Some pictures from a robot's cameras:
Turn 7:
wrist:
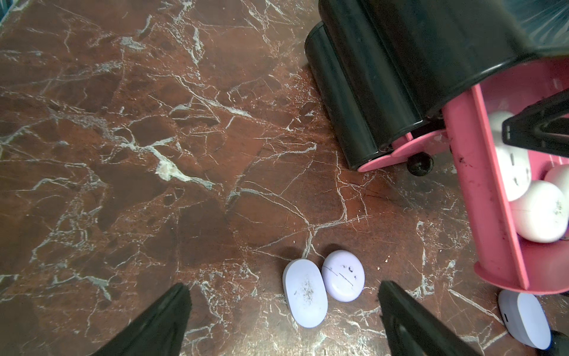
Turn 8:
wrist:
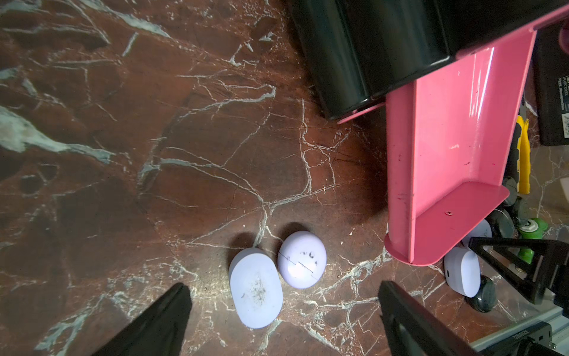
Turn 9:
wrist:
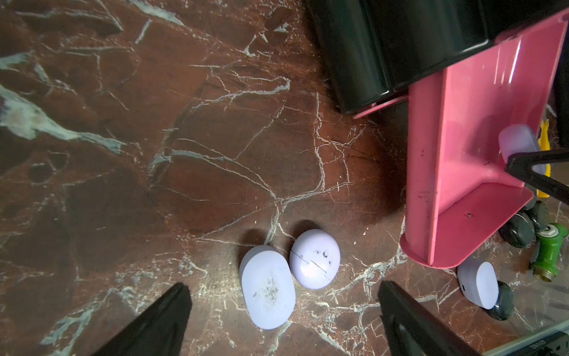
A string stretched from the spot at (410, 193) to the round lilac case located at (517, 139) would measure 4.3 inches.
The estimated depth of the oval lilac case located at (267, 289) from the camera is 6.1 inches.
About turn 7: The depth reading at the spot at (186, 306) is 3.6 inches.
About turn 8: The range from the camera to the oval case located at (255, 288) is 6.4 inches.
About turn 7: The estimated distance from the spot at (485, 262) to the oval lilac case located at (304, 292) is 5.9 inches.
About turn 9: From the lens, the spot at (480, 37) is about 3.8 inches away.
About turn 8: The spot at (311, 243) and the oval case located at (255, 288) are 2.4 inches apart.
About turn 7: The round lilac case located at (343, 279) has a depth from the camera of 8.5 inches.
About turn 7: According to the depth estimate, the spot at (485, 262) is 6.0 inches from the camera.
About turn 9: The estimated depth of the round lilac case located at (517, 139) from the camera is 7.0 inches.
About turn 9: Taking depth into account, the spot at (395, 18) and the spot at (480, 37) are 1.8 inches apart.
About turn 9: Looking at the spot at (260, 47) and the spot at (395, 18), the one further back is the spot at (260, 47).
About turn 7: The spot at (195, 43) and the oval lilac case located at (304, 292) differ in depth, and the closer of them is the oval lilac case located at (304, 292).
